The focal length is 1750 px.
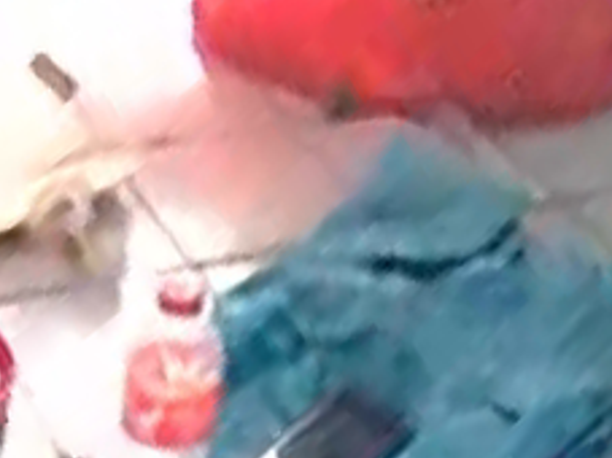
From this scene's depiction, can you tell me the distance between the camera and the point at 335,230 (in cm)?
163.9

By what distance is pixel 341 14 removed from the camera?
1818 millimetres

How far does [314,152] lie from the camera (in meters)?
1.759

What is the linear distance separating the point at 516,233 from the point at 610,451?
272 mm

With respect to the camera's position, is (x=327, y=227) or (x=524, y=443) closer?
(x=524, y=443)

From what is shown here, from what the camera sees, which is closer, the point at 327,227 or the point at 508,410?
the point at 508,410

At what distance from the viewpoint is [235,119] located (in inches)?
71.85

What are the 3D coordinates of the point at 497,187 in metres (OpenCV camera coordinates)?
(0.179, -0.039, 1.634)

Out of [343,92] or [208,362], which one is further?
[343,92]

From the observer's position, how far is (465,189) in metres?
1.625

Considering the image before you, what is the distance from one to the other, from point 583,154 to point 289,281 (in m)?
0.430

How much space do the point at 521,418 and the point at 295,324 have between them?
7.85 inches

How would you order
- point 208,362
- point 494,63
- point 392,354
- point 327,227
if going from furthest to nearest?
point 494,63 → point 327,227 → point 392,354 → point 208,362

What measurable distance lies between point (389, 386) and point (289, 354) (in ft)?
0.298

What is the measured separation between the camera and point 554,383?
1.437 meters

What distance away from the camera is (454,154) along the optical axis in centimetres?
166.4

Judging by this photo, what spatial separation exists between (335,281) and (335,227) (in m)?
0.180

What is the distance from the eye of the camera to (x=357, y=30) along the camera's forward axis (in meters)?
1.797

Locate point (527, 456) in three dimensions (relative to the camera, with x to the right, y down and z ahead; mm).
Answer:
(176, 181, 1399)

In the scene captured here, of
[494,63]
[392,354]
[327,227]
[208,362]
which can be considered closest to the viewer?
[208,362]

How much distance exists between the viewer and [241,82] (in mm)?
1844

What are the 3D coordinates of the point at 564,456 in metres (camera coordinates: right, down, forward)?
(0.205, 0.180, 1.389)

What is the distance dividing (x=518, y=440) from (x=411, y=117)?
418 millimetres
